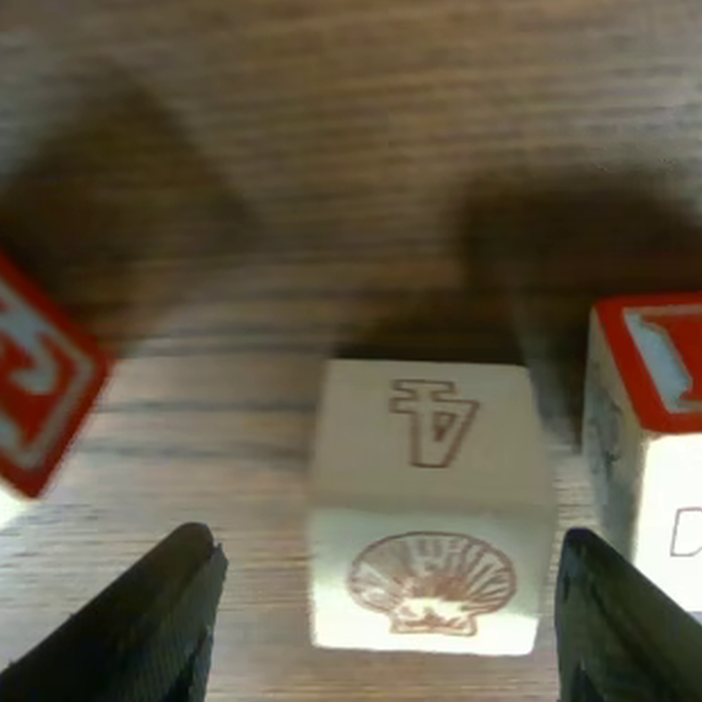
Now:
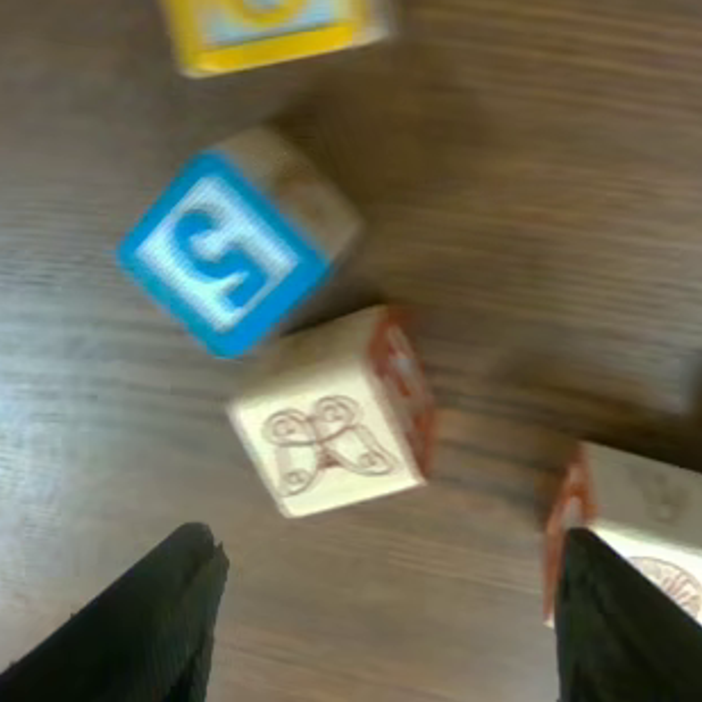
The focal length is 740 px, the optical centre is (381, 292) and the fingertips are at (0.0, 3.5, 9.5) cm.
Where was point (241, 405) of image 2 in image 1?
out of view
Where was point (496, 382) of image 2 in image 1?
[181, 307]
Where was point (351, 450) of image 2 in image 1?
out of view
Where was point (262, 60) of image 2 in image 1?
out of view
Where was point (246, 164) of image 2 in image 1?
out of view
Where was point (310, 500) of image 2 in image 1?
out of view
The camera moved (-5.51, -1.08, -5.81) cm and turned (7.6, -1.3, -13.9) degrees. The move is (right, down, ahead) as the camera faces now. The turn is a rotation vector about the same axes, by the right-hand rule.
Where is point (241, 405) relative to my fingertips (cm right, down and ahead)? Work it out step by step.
In image 1: out of view, so can't triangulate
Depth ≈ 14.6 cm
Right of the camera = (x − centre x) × depth / focal length = (241 − 381) × 14.6 / 740 = -2.8 cm
Down from the camera = (y − centre y) × depth / focal length = (405 − 292) × 14.6 / 740 = 2.2 cm
Offset = (right, down, depth) − fingertips = (-2.8, 2.2, 14.6) − (0.0, 3.5, 9.5) = (-2.8, -1.3, 5.1) cm
If I closed now, would that point be between the fingertips? no
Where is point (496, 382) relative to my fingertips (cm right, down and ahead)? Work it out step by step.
In image 1: (181, 307)
Lens distortion: small
Corrected for the turn = (181, 307) rotated by (-7.6, 1.3, 13.9) degrees = (188, 358)
Disparity in x = 188 − 496 = -308 px
Pixels from centre = 188 − 381 = -193 px
Depth = (focal length × move right − pixels from centre × move ahead) / disparity = (740 × (-5.51) − (-193) × (-5.81)) / (-308) = (-4077.4 − 1121.33) / (-308) = -5198.73 / (-308) = 16.9 cm
Right of the camera = (x − centre x) × depth / focal length = (496 − 381) × 16.9 / 740 = 2.6 cm
Down from the camera = (y − centre y) × depth / focal length = (382 − 292) × 16.9 / 740 = 2.1 cm
Offset = (right, down, depth) − fingertips = (2.6, 2.1, 16.9) − (0.0, 3.5, 9.5) = (2.6, -1.4, 7.4) cm
If I closed now, would that point be between the fingertips? no
